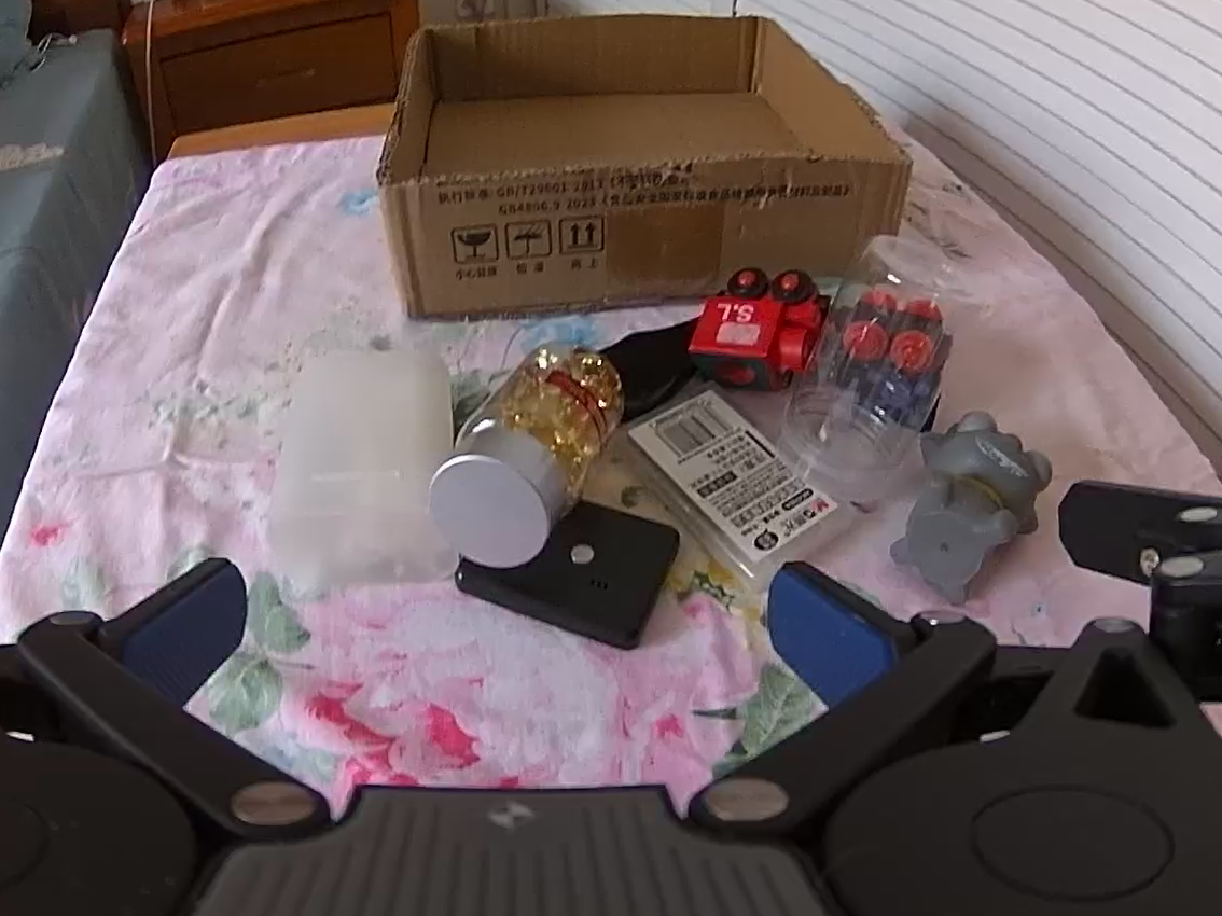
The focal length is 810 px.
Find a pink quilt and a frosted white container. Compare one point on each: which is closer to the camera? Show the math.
Pink quilt: pixel (251, 263), depth: about 43.1 cm
Frosted white container: pixel (365, 443), depth: about 27.5 cm
Comparison: 27.5 < 43.1
Closer to the camera: frosted white container
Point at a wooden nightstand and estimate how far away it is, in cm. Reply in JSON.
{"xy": [317, 39], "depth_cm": 115.5}
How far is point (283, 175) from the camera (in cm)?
50.5
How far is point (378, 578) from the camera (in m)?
0.278
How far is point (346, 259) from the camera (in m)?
0.433
